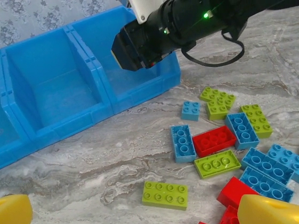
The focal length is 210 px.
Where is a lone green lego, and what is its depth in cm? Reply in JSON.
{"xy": [165, 193], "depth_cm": 30.4}
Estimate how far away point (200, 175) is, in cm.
32.4
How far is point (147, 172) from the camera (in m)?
0.349
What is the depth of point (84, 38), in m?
0.503
